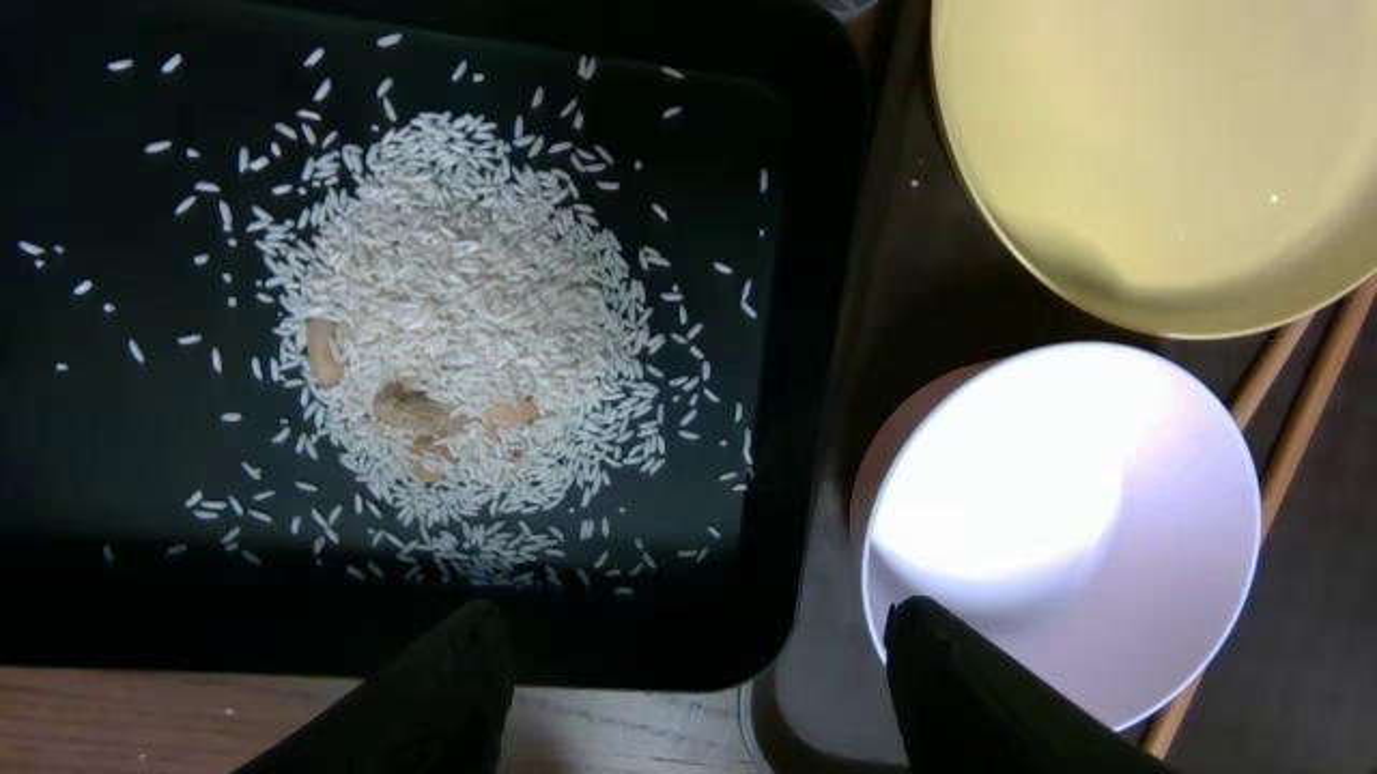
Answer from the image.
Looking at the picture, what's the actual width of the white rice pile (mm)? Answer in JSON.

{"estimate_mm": 108}

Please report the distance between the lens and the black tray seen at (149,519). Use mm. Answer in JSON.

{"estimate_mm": 209}

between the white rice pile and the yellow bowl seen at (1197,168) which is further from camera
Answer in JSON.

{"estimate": "yellow bowl"}

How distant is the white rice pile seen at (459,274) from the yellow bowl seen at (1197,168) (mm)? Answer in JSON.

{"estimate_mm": 238}

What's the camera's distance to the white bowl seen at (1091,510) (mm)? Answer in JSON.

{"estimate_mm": 240}

